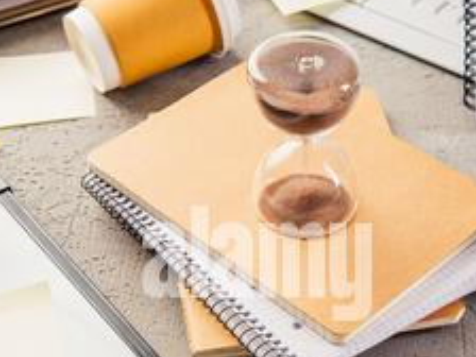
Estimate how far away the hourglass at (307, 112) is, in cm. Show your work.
Edge pixels: (300, 31), (312, 237)
Real size: about 15.1 cm
Apparent size = sqrt((312 - 300)^2 + (237 - 31)^2) = 206 px
Focal length: about 1030 px
Distance = focal length * real size / apparent size = 1030 * 15.1 / 206 = 75.5 cm
